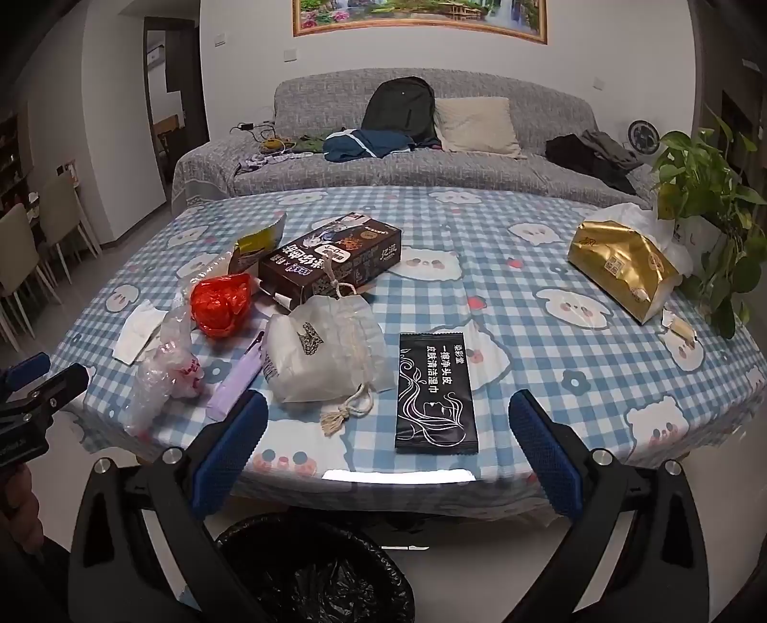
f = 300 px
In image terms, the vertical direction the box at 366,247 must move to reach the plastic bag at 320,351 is down.
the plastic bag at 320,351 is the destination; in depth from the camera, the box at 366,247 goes closer
